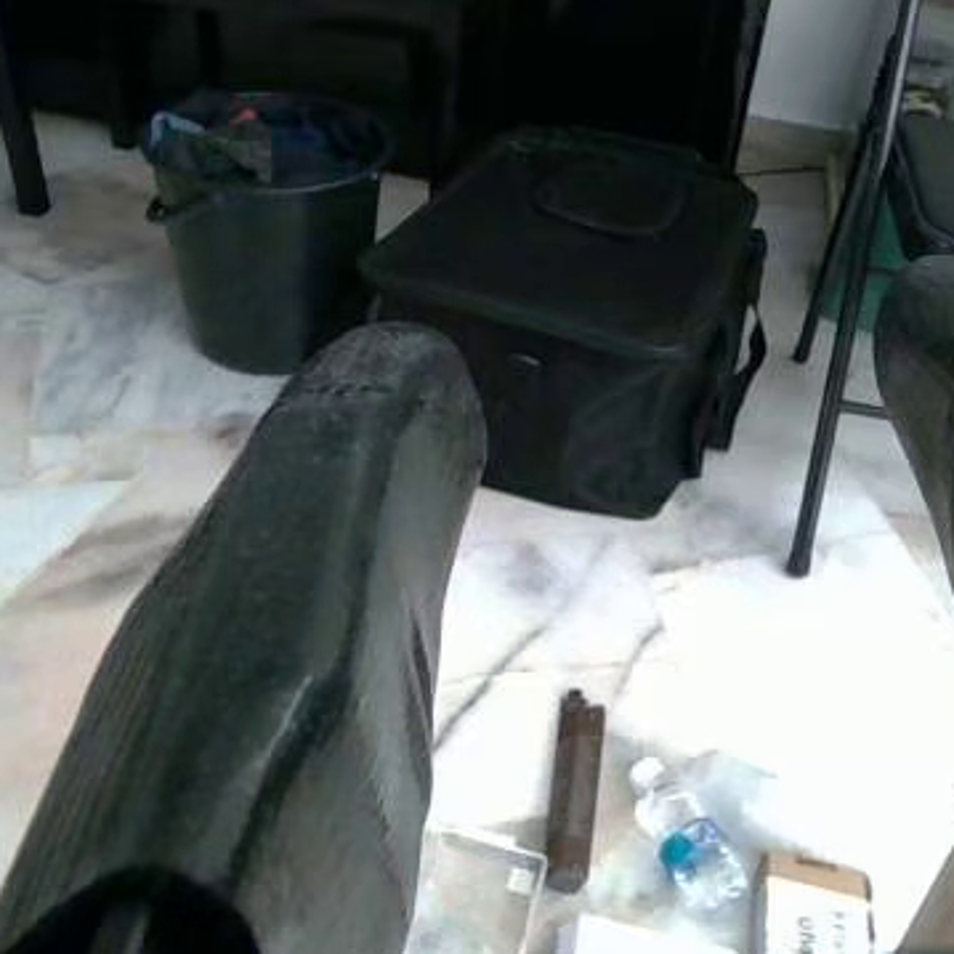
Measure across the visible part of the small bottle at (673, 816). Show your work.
Actual size: about 12.5 cm
Opposite edges: (640, 760), (726, 904)
Apparent size = sqrt((726 - 640)^2 + (904 - 760)^2) = 168 px
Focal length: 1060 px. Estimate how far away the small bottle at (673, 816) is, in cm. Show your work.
Depth = focal length * actual size / apparent size = 1060 * 12.5 / 168 = 78.9 cm
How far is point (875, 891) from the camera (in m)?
0.81
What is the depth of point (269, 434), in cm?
7.6
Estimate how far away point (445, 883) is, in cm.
79.9
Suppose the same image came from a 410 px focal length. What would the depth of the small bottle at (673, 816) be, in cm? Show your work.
Depth = focal length * actual size / apparent size = 410 * 12.5 / 168 = 30.5 cm
